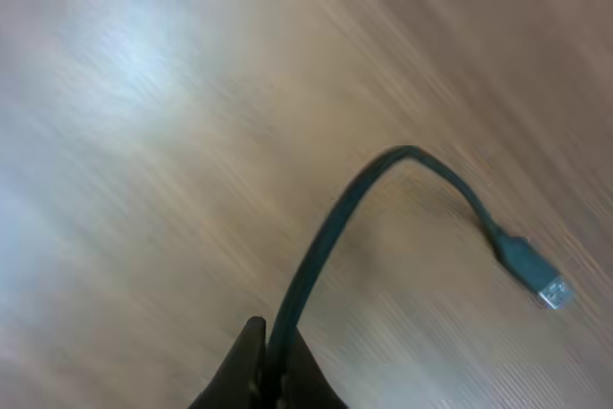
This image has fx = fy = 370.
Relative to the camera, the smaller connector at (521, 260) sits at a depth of 17.5 cm.
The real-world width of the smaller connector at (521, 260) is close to 1.7 cm.
